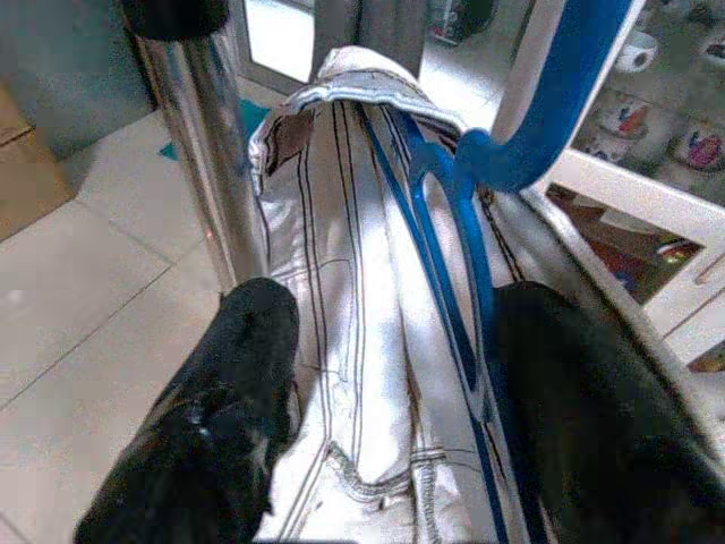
<question>Determine the distance from the spot at pixel (519, 490) to the spot at pixel (18, 384).
[A] 417.3 cm [B] 105.7 cm [C] 167.1 cm [D] 264.0 cm</question>
<answer>[B]</answer>
<question>Determine the distance from the spot at pixel (580, 346) to the spot at pixel (147, 272).
[A] 501.7 cm [B] 47.6 cm [C] 228.8 cm [D] 104.3 cm</question>
<answer>[D]</answer>
<question>Determine the distance from the spot at pixel (646, 91) to the spot at pixel (35, 135).
[A] 72.3 cm [B] 110.9 cm</question>
<answer>[B]</answer>
<question>Figure out the depth difference between the spot at pixel (35, 135) and the closer spot at pixel (580, 346)
[A] 52.8 cm [B] 88.6 cm</question>
<answer>[B]</answer>
<question>which one is more distant the spot at pixel (18, 384) or the spot at pixel (646, 91)
[A] the spot at pixel (646, 91) [B] the spot at pixel (18, 384)</question>
<answer>[B]</answer>
<question>Tell me the distance from the viewpoint to the spot at pixel (571, 302).
[A] 8.4 cm [B] 2.8 cm [C] 14.7 cm [D] 4.8 cm</question>
<answer>[A]</answer>
